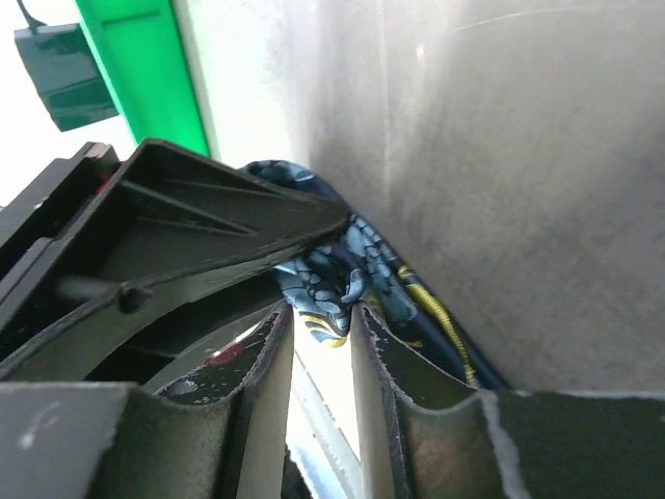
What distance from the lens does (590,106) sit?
0.209 ft

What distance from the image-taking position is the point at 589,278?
75mm

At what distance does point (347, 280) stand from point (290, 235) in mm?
26

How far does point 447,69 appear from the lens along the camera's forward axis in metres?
0.09

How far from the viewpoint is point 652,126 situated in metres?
0.06

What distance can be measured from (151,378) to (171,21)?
269 millimetres

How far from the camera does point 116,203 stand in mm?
135

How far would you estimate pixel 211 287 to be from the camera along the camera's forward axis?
0.443 ft

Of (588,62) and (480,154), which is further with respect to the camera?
(480,154)

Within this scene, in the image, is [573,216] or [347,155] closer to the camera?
[573,216]

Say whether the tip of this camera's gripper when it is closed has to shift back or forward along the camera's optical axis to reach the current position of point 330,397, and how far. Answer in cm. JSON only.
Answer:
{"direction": "forward", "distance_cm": 17.6}

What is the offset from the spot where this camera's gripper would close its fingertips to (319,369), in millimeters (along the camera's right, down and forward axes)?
(-6, 72, 174)

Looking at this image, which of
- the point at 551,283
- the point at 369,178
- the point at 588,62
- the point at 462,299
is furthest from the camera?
the point at 369,178

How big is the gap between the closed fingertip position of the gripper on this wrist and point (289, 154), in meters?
0.08

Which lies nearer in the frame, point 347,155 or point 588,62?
point 588,62

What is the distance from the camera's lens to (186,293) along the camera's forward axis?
5.09 inches

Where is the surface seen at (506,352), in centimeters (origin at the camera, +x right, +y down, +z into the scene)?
(4.5, 2.6, 10.5)

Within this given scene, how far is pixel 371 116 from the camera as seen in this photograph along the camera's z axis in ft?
0.40

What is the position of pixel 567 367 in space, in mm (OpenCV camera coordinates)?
(51, 25, 88)

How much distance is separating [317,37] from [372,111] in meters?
0.04

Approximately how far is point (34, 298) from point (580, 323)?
0.429ft

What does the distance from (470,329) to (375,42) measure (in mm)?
82

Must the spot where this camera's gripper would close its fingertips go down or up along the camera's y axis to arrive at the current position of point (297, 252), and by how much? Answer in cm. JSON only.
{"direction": "up", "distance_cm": 2.0}

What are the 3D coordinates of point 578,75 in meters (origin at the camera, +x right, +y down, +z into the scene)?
(0.039, -0.028, 0.063)

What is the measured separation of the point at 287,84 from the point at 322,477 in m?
0.50

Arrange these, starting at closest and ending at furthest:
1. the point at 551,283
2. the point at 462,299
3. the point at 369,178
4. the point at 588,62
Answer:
the point at 588,62 < the point at 551,283 < the point at 462,299 < the point at 369,178

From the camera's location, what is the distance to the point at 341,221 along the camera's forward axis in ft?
0.48
